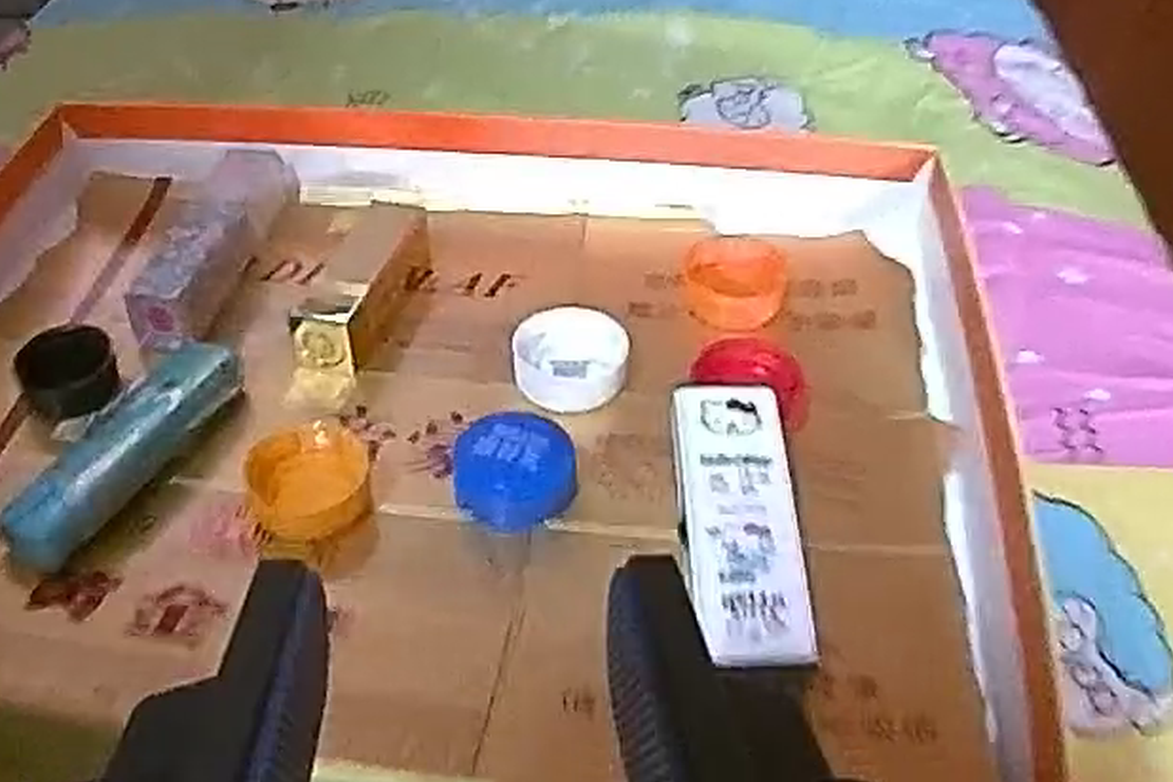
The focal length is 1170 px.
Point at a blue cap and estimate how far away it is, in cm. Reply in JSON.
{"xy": [513, 460], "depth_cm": 27.3}
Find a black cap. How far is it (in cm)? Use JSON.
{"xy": [71, 367], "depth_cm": 31.1}
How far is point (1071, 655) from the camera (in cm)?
23.5
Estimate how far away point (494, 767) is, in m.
0.214
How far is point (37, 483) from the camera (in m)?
0.267
